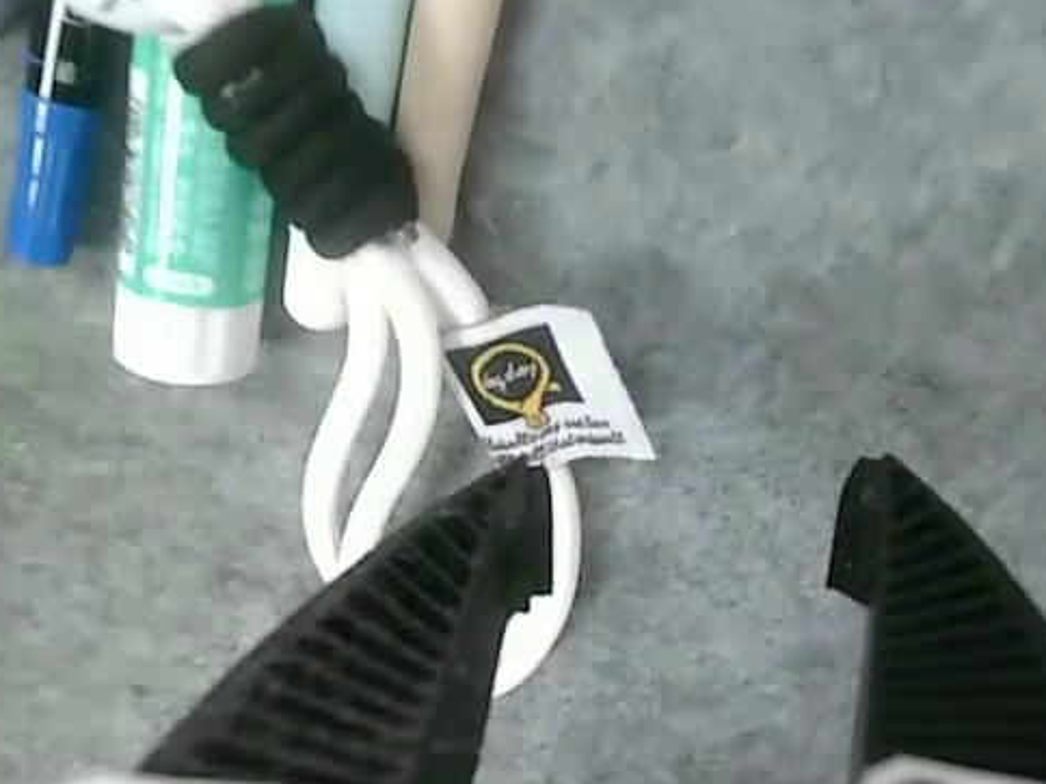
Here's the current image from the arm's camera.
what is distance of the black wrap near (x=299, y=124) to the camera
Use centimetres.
Approx. 11.6 cm
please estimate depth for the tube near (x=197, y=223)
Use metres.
Approx. 0.133 m
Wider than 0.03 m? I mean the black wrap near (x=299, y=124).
No
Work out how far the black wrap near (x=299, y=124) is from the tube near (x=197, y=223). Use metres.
Approx. 0.027 m
